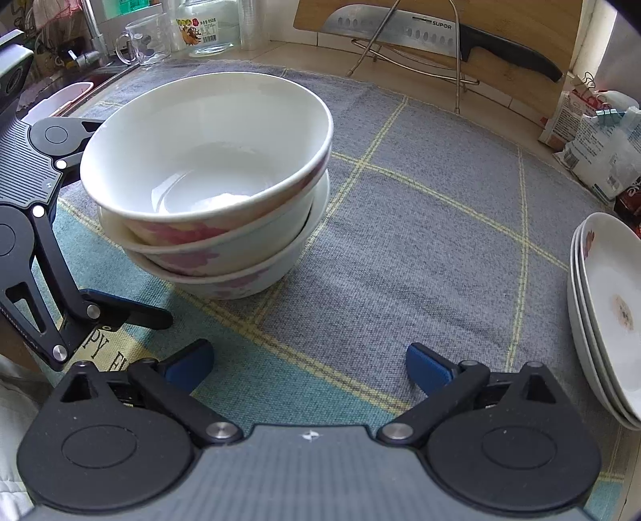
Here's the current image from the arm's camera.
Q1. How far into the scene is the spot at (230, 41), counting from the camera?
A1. 380 mm

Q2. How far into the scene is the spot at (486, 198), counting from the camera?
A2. 214 mm

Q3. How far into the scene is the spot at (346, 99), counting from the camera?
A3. 281 mm

